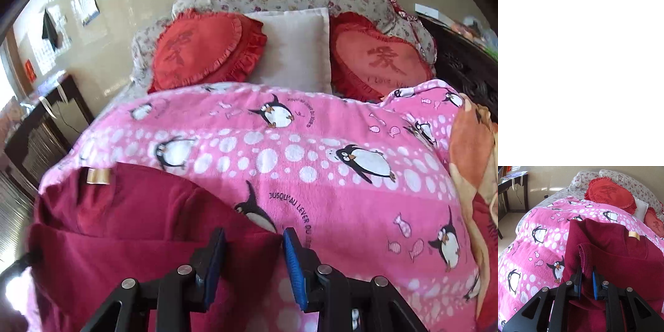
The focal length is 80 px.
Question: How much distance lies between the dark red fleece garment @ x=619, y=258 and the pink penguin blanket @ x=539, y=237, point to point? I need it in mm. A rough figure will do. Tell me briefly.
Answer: 215 mm or so.

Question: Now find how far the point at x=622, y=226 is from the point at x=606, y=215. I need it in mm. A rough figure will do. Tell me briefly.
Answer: Around 66 mm, point to point.

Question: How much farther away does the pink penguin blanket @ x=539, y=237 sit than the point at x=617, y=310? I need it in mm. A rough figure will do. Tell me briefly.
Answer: Approximately 153 mm.

